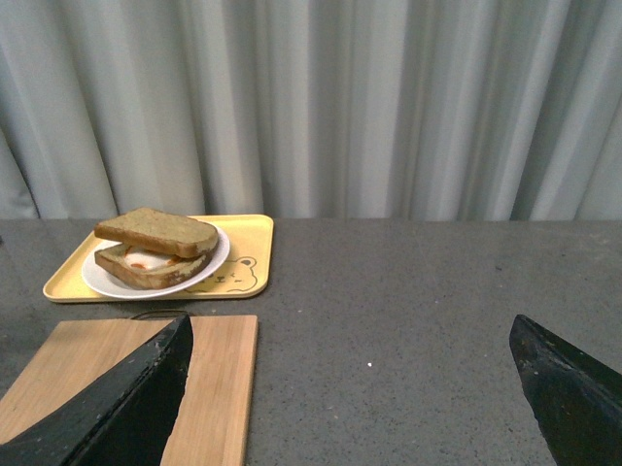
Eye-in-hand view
From the viewpoint of this photo, the plate near (212, 266) is 0.529 m away.
The image puts the surface at (159, 381) at a depth of 0.081 m.
When the surface at (373, 142) and the surface at (566, 446) are compared by distance to the camera, the closer is the surface at (566, 446).
The depth of the surface at (327, 124) is 0.678 m.
From where the picture was taken, the surface at (305, 96) is about 0.634 m away.
The distance from the surface at (164, 209) to the plate near (212, 266) is 0.248 m.
The depth of the surface at (164, 209) is 0.715 m.
The distance between the lens and the surface at (376, 89) is 0.635 m.
